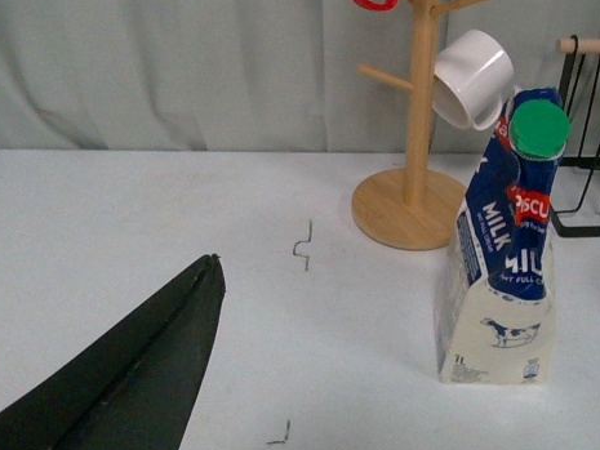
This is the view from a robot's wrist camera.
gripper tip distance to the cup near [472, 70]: 37.6 cm
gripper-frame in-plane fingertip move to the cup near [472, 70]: right 7.7 cm; down 9.6 cm
